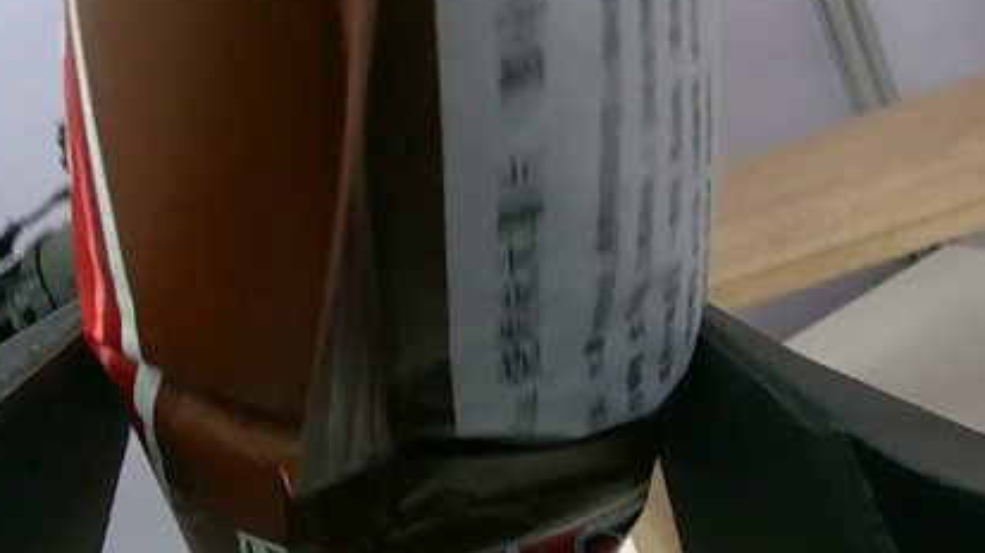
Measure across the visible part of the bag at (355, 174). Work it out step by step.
Real size: about 7.0 cm
Opposite edges: (72, 174), (709, 174)
Size in the image = 709 - 72 = 637 px
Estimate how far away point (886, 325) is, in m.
0.786
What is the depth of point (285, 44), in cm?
8.7
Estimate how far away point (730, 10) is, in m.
0.843
